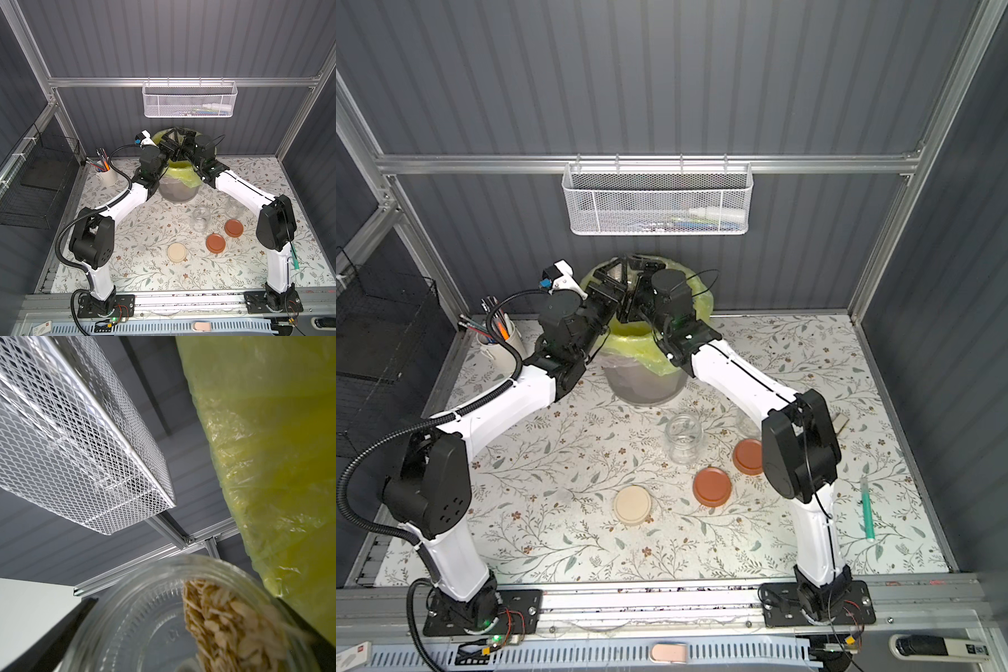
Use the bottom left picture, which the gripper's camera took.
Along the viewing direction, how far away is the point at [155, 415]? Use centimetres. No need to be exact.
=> About 28cm.
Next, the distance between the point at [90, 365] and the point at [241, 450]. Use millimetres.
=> I'd say 121mm.
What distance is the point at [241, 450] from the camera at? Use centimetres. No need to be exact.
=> 14cm, roughly.
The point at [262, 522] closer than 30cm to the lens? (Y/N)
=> Y
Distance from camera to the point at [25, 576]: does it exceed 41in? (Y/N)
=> N
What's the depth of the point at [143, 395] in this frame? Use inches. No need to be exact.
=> The depth is 10in.
